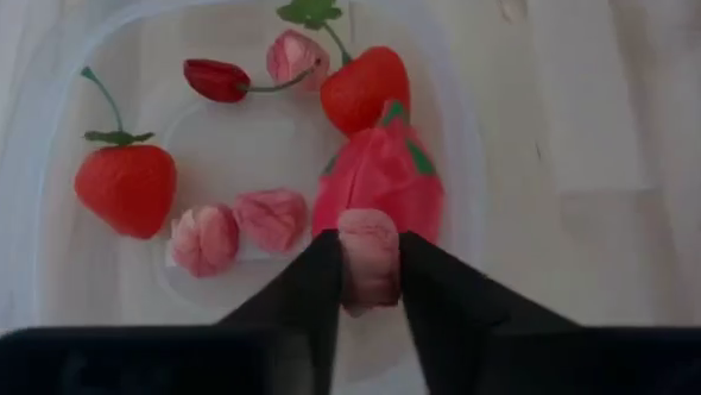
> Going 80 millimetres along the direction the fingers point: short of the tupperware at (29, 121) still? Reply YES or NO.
YES
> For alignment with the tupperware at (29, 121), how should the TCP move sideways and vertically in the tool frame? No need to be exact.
176 millimetres to the left and 17 millimetres up, then it's aligned.
